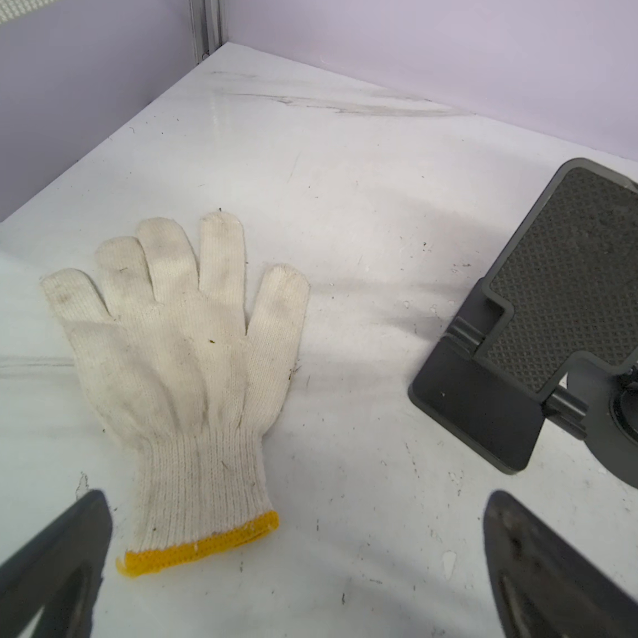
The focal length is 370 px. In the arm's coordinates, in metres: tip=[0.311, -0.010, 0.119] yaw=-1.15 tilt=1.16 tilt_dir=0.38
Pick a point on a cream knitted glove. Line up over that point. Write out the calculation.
Cream knitted glove: pixel (183, 377)
Going straight down, the gripper lands at: (284, 564)
Offset right in the image ~ -0.059 m
Offset up in the image ~ 0.080 m
Image right, in the arm's axes = (cos(yaw), sin(yaw)) = (cos(-1.15), sin(-1.15)) = (0.408, -0.913)
Image up, in the arm's axes = (-sin(yaw), cos(yaw)) = (0.913, 0.408)
Move = offset right * image right + offset up * image up = -0.059 * (0.408, -0.913) + 0.080 * (0.913, 0.408) = (0.049, 0.087) m
New position = tip + move = (0.311, -0.010) + (0.049, 0.087) = (0.360, 0.077) m
Distance to move = sqrt(0.049**2 + 0.087**2) = 0.100 m
Lined up before the move (within 0.02 m)? 0.100 >= 0.02, so no
